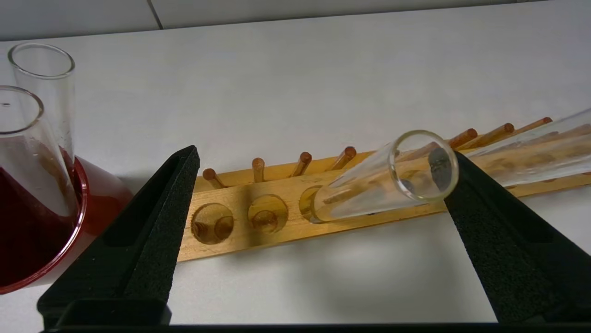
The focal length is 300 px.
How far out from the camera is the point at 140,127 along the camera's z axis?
262mm

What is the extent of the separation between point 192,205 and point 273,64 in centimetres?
18.0

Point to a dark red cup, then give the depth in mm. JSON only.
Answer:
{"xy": [97, 204], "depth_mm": 166}

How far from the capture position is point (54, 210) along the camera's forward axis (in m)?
0.14

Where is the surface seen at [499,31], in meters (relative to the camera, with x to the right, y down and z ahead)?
(0.229, -0.147, 0.327)

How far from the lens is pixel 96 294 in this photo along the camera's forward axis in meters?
0.06

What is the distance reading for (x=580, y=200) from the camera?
0.28m

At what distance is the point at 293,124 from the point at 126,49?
6.90 inches

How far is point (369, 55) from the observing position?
0.994 ft

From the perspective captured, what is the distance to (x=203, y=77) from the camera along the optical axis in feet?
0.92

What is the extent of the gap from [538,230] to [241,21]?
300mm

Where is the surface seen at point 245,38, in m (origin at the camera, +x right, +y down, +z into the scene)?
(-0.047, -0.126, 0.296)

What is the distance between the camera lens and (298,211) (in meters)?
0.17

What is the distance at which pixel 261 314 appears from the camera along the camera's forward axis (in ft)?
0.76

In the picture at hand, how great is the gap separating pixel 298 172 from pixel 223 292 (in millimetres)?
116

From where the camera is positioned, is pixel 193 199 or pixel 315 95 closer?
pixel 193 199

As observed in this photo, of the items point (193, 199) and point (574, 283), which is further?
point (193, 199)
